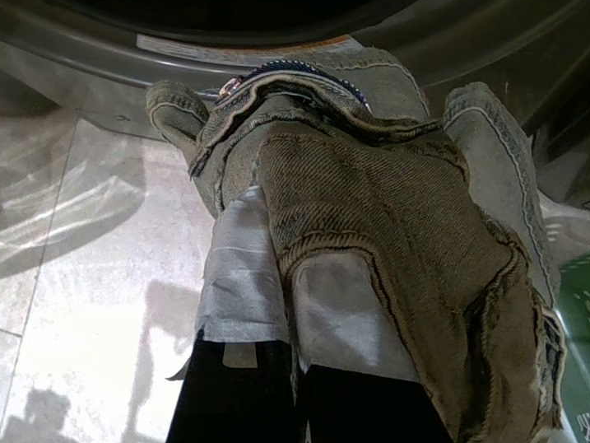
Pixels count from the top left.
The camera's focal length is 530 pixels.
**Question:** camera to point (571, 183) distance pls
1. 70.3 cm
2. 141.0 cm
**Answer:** 1.

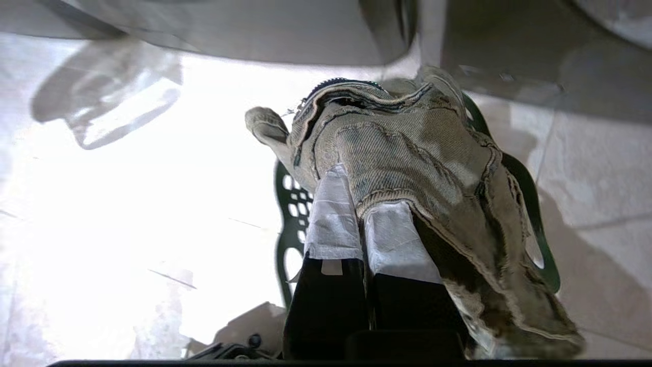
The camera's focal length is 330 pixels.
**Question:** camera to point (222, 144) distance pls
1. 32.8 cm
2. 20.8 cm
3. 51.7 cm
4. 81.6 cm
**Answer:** 4.

